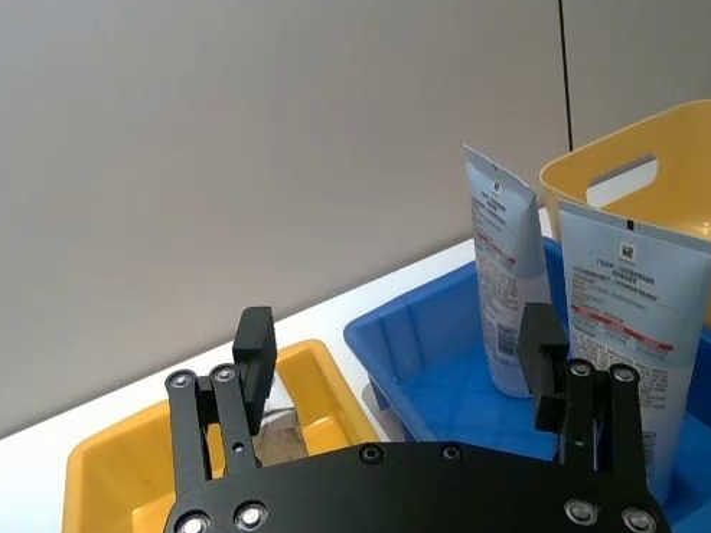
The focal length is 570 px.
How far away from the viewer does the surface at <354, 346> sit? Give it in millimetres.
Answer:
390 mm
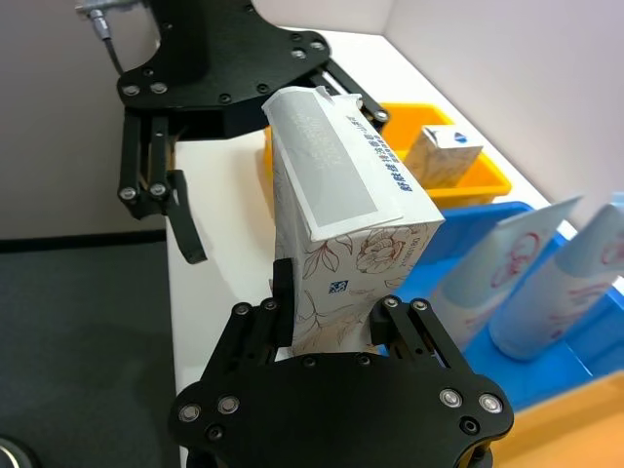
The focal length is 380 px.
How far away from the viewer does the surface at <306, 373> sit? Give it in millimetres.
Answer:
117 mm
